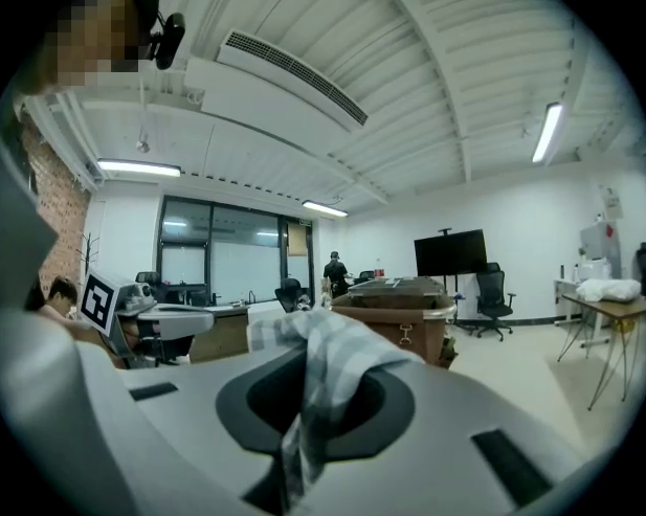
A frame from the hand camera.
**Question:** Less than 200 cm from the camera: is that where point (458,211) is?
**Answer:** No.

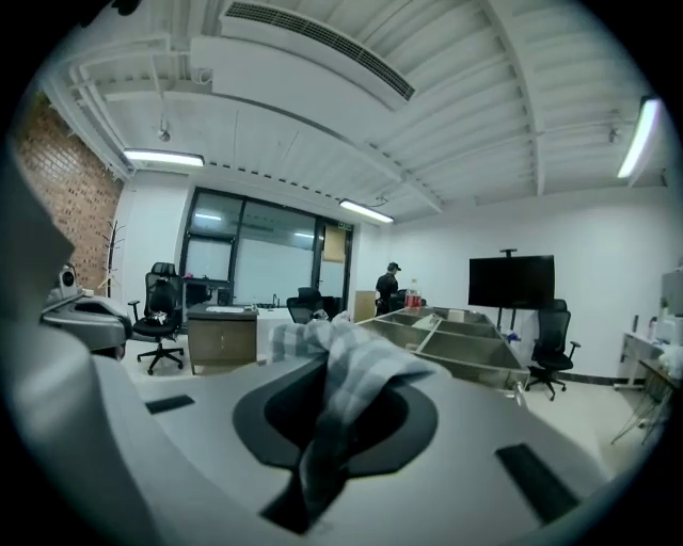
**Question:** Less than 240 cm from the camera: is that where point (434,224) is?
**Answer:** No.

